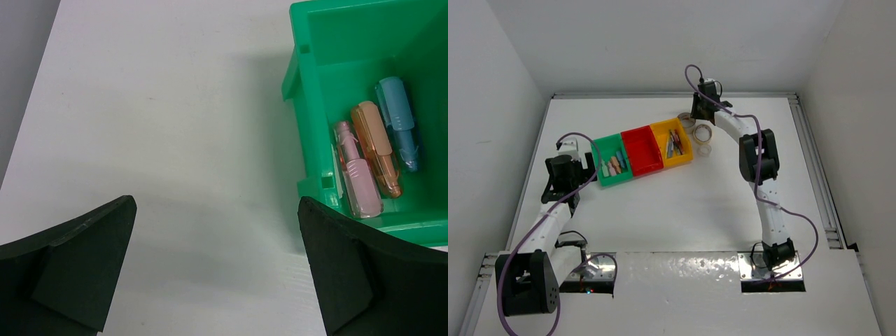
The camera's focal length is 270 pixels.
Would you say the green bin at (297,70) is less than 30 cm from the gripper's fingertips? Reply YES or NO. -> YES
